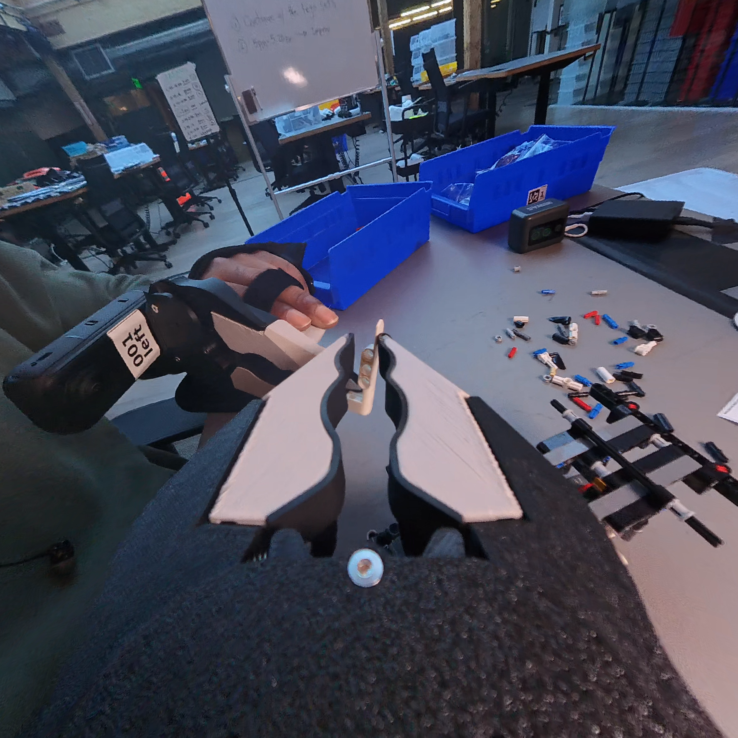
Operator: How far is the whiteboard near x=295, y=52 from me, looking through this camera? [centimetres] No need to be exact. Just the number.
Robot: 183
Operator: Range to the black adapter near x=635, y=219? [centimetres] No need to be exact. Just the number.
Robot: 45
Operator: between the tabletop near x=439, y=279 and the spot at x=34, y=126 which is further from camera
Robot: spot at x=34, y=126
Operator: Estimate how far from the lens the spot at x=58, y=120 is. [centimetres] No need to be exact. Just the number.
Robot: 450
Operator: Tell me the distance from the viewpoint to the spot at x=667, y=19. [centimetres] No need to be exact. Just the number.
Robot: 332
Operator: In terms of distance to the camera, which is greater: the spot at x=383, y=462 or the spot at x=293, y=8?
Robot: spot at x=293, y=8
